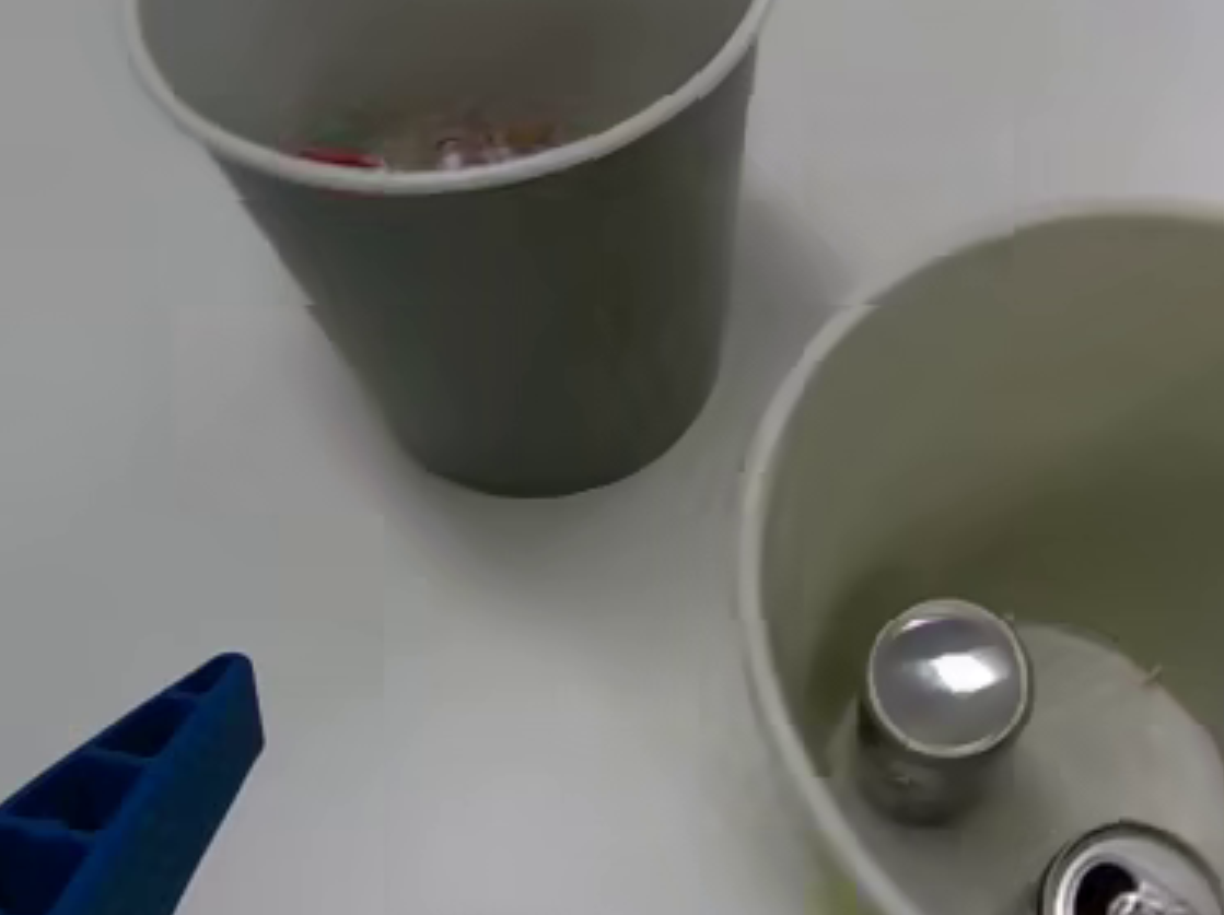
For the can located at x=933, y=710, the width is 4.5cm.
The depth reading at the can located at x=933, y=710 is 38.0cm.
